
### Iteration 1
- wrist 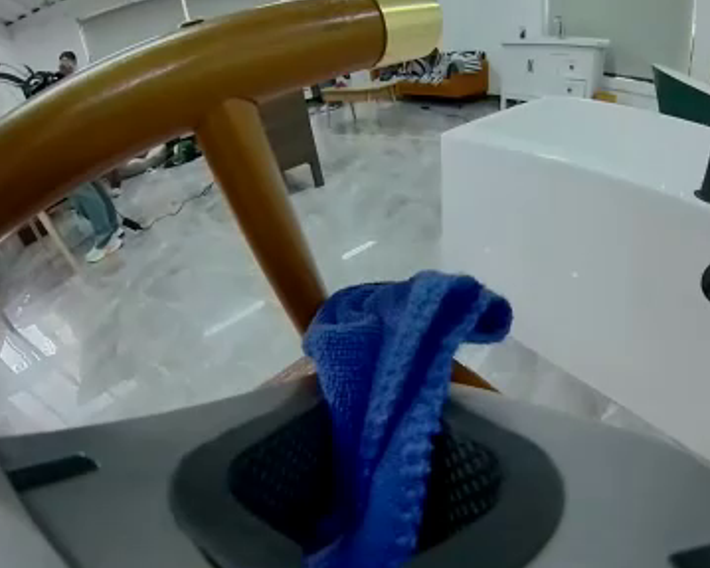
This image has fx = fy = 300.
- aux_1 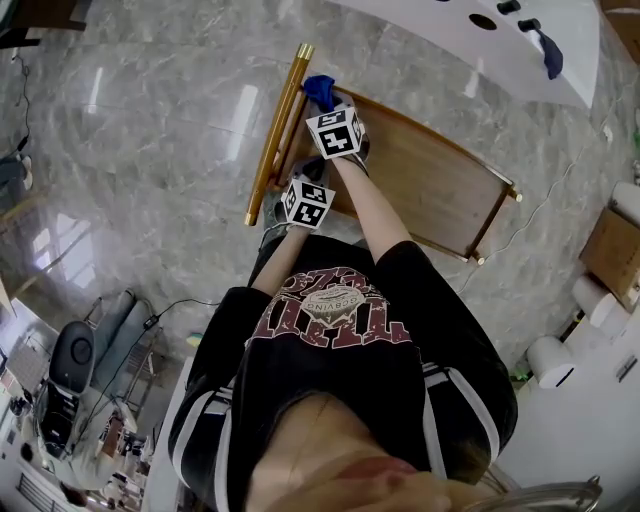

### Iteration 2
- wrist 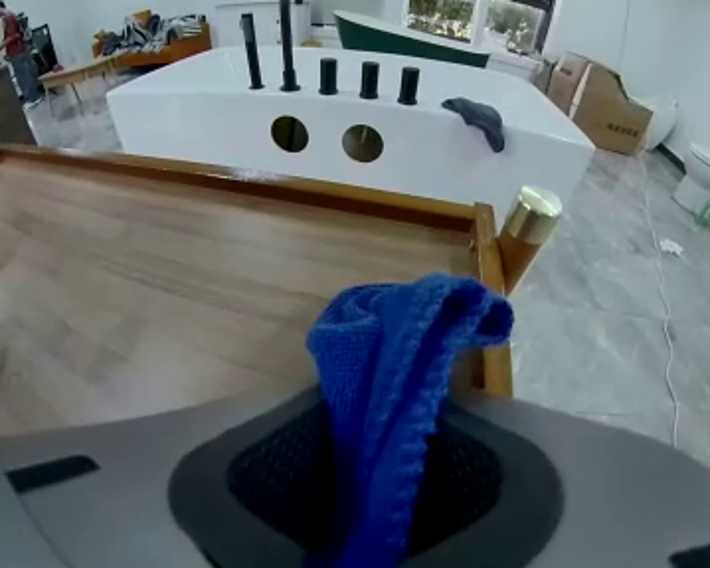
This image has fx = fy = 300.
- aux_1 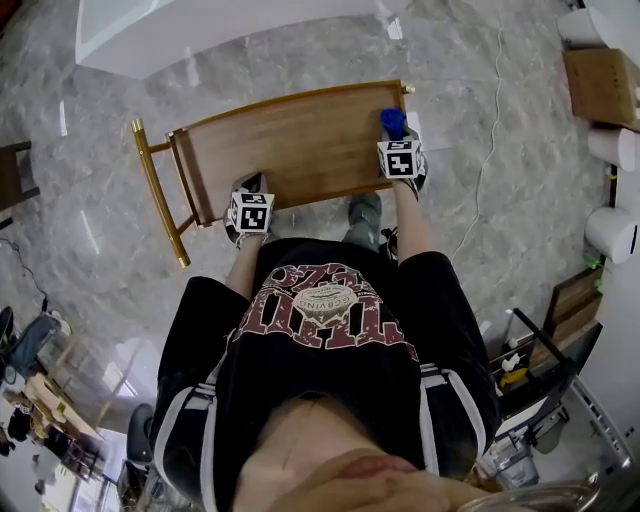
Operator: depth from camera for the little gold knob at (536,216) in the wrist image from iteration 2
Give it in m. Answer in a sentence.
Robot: The little gold knob at (536,216) in the wrist image from iteration 2 appears at a camera distance of 0.129 metres.
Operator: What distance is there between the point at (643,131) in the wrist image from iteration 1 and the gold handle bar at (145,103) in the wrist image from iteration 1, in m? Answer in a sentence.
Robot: The point at (643,131) in the wrist image from iteration 1 and the gold handle bar at (145,103) in the wrist image from iteration 1 are 1.158 metres apart.
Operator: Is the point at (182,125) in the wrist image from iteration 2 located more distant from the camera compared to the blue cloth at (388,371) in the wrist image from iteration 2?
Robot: yes
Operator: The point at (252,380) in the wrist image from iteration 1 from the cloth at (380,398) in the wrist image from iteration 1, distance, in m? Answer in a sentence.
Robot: The estimated distance from the cloth at (380,398) in the wrist image from iteration 1 to the point at (252,380) in the wrist image from iteration 1 is 1.004 metres.
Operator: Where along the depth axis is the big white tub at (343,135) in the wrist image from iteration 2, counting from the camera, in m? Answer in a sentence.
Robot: The estimated depth of the big white tub at (343,135) in the wrist image from iteration 2 from the camera is 0.707 metres.
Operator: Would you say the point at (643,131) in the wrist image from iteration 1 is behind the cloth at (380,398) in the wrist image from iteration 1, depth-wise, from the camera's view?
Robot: yes
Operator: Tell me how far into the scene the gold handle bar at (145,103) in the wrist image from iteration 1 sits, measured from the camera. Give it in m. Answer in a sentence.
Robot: The gold handle bar at (145,103) in the wrist image from iteration 1 is at a depth of 0.058 metres.
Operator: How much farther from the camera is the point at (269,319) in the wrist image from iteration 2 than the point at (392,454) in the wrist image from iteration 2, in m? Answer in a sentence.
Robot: The range offset of the point at (269,319) in the wrist image from iteration 2 beyond the point at (392,454) in the wrist image from iteration 2 is 0.077 metres.
